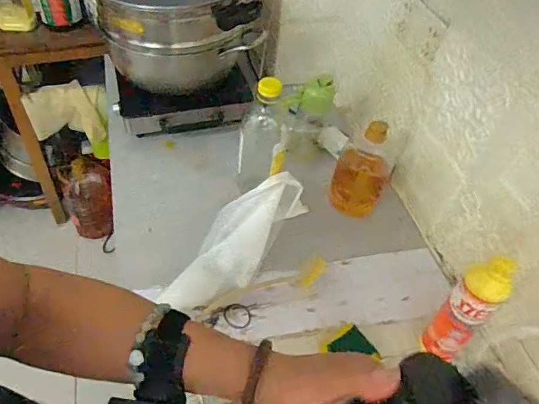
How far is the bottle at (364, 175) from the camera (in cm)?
81.8
